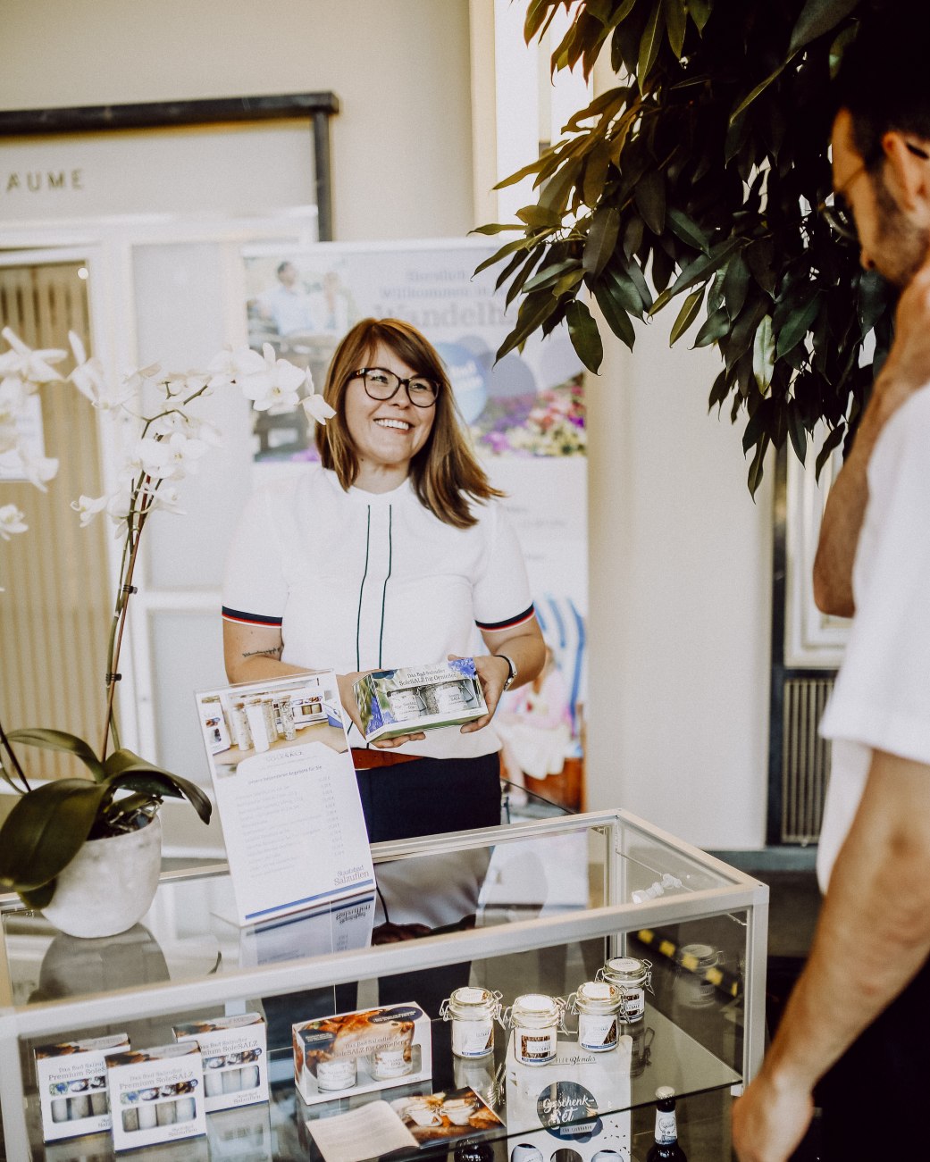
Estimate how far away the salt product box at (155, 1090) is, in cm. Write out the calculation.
Edge pixels: (150, 1048), (163, 1142)
Real size ~ 10.3 cm
Size in the image = sqrt((163 - 150)**2 + (1142 - 1048)**2) = 95 px
Focal length ~ 970 px
Depth = focal length * real size / size in the image = 970 * 10.3 / 95 = 105.2 cm
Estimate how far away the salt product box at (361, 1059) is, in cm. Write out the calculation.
Edge pixels: (293, 1065), (431, 1037)
Real size ~ 16.7 cm
Size in the image = sqrt((431 - 293)**2 + (1065 - 1037)**2) = 141 px
Depth = focal length * real size / size in the image = 970 * 16.7 / 141 = 114.9 cm
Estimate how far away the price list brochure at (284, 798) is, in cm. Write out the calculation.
Edge pixels: (262, 681), (307, 909)
Real size ~ 27.8 cm
Size in the image = sqrt((307 - 262)**2 + (909 - 681)**2) = 232 px
Depth = focal length * real size / size in the image = 970 * 27.8 / 232 = 116.2 cm
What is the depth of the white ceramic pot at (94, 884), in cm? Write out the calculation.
Edge pixels: (43, 915), (158, 815)
Real size ~ 17.2 cm
Size in the image = sqrt((158 - 43)**2 + (915 - 815)**2) = 152 px
Depth = focal length * real size / size in the image = 970 * 17.2 / 152 = 109.8 cm
